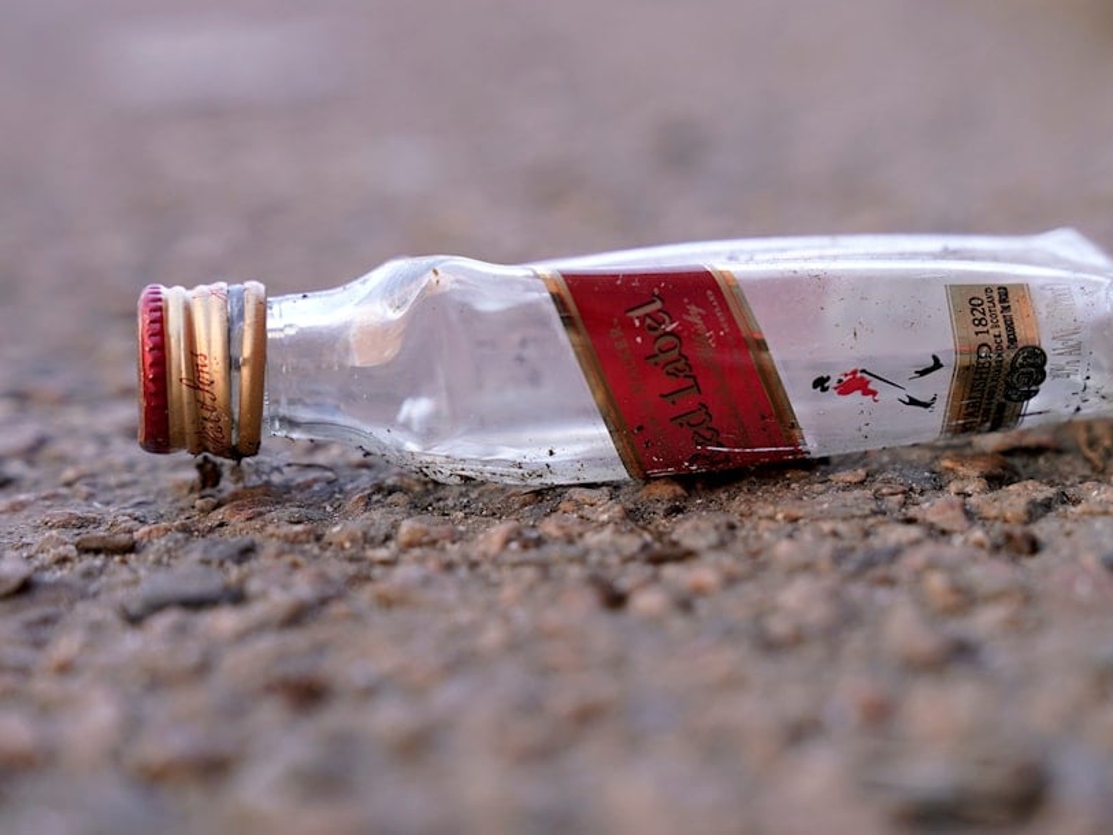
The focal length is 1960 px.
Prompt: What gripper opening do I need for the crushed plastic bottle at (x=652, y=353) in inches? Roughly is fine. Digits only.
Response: 1

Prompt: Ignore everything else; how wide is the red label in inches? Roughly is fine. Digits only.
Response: 1

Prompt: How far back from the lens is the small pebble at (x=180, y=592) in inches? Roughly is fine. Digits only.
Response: 8

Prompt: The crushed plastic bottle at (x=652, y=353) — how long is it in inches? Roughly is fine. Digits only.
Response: 4

